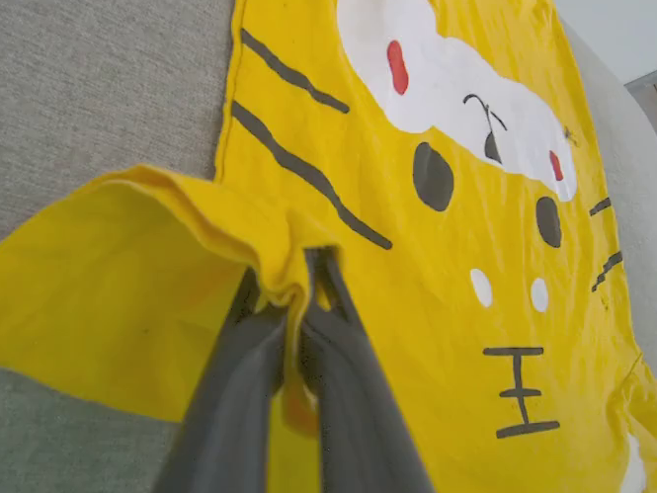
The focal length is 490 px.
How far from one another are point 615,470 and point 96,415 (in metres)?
0.295

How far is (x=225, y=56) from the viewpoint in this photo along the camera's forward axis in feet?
0.549

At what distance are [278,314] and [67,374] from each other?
0.076m

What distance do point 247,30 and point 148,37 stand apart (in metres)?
0.039

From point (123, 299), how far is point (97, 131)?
5.1 cm

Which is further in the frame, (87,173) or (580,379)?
(580,379)

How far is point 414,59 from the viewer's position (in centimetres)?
23.9

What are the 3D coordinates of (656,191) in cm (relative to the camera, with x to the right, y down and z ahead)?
(34.7, -6.0, 54.4)

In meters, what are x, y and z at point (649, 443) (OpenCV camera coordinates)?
(0.205, 0.126, 0.335)

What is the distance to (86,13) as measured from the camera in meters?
0.135

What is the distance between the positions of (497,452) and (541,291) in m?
0.096

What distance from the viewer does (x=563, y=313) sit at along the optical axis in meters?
0.297

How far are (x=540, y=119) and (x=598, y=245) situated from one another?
96 mm

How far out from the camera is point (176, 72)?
15.3 centimetres

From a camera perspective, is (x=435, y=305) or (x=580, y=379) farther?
(x=580, y=379)

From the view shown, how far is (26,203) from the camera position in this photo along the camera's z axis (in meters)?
0.119

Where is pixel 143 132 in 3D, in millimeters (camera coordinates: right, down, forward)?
(-57, -35, 143)

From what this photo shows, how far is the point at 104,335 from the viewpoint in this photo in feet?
0.407

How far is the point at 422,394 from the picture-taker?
0.200 meters

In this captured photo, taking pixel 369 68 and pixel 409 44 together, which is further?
pixel 409 44

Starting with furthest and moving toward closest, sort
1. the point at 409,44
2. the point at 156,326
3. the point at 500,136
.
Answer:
the point at 500,136, the point at 409,44, the point at 156,326

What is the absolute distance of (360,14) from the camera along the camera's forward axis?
217 mm

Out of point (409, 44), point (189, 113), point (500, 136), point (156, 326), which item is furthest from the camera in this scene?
point (500, 136)
